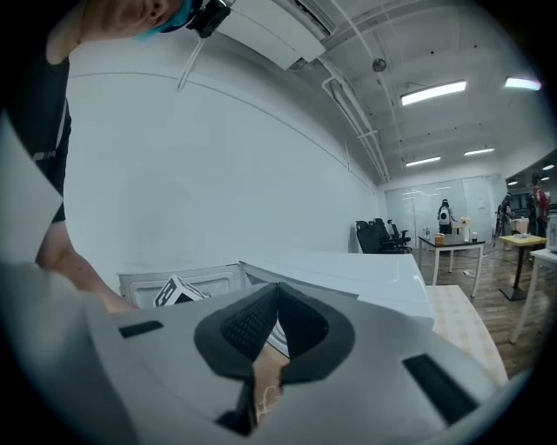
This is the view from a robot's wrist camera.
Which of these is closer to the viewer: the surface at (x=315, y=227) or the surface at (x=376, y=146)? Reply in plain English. Closer: the surface at (x=315, y=227)
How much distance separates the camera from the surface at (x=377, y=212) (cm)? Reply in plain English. Depth: 366 centimetres.
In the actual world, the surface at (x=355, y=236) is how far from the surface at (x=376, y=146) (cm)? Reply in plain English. About 202 centimetres.
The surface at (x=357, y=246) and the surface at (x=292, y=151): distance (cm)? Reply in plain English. Somewhere around 189 centimetres.
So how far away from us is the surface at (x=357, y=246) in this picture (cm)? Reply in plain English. Approximately 206 centimetres.
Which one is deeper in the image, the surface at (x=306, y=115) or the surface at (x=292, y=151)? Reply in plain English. I think the surface at (x=306, y=115).
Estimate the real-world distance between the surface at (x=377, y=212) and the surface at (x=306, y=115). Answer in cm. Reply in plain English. It's about 379 centimetres.
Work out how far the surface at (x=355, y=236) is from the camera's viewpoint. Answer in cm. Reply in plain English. That's 202 centimetres.
